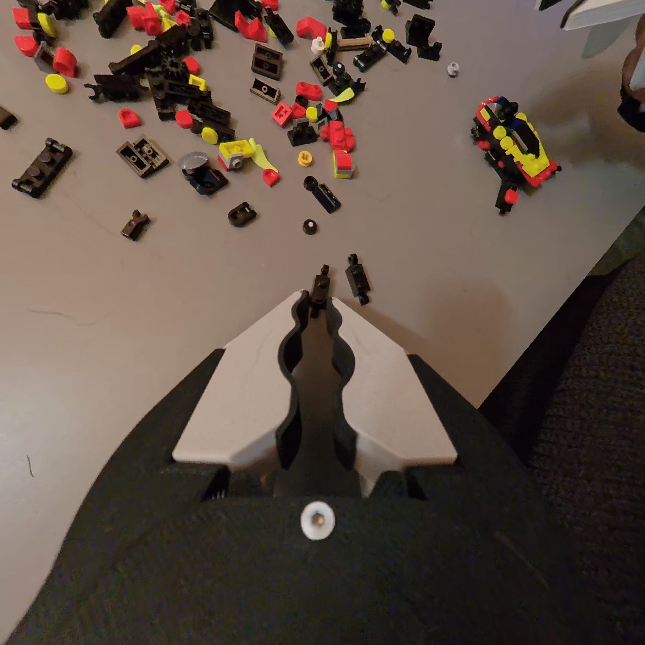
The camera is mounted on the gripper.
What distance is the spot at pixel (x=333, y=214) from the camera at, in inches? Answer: Looks like 6.6 inches.
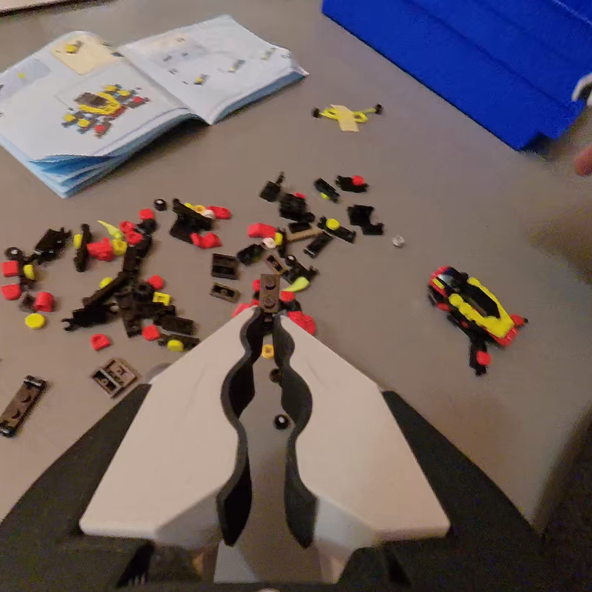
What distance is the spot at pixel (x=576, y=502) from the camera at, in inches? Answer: Looks like 8.1 inches.
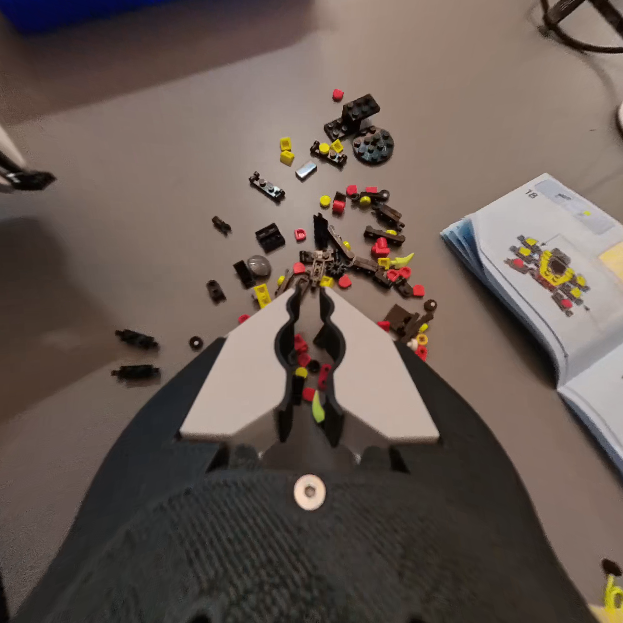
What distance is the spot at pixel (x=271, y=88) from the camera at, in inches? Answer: Looks like 8.5 inches.
